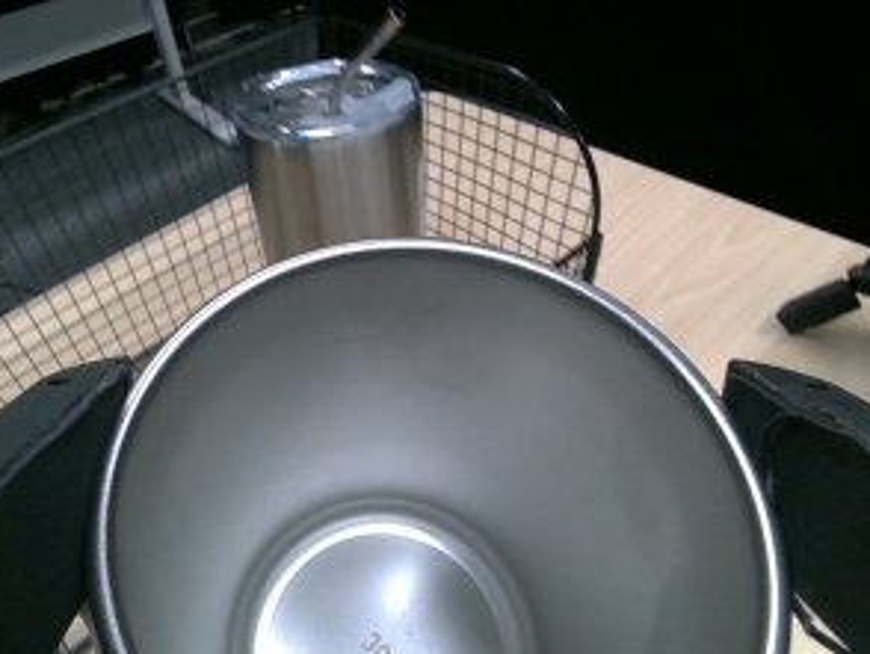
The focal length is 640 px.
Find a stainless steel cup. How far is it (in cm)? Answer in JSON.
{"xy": [332, 158], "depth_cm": 26.9}
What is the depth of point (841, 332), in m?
0.412
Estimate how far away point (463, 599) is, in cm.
11.0
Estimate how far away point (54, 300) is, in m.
0.485
